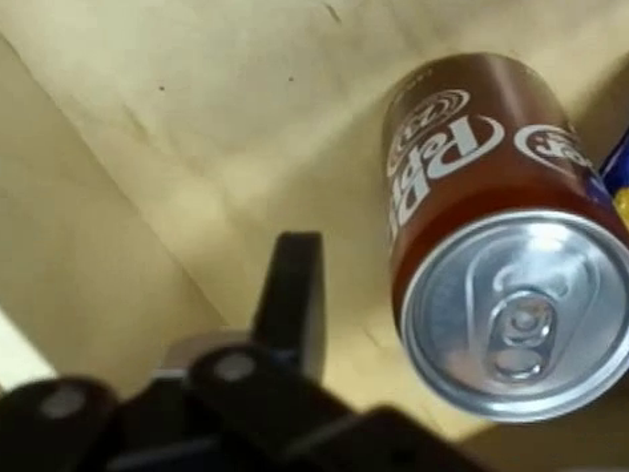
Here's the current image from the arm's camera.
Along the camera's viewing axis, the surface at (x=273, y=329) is 12.9 cm out.
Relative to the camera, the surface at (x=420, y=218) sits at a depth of 21.3 cm.
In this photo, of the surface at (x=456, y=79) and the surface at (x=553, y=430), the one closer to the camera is the surface at (x=456, y=79).
